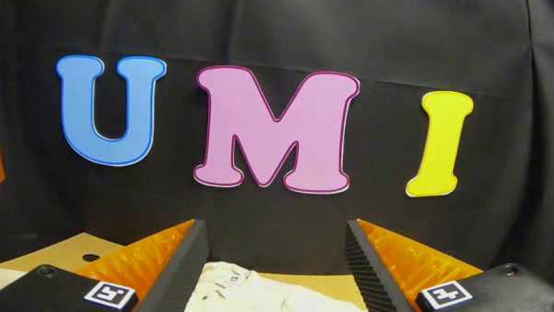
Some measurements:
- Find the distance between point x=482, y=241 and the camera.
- about 78.9 centimetres
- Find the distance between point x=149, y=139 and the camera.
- about 67.9 centimetres
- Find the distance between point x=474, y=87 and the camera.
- about 68.7 centimetres
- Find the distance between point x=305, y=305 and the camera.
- about 60.7 centimetres
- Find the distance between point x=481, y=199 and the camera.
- about 75.7 centimetres
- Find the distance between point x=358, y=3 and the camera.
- about 63.4 centimetres
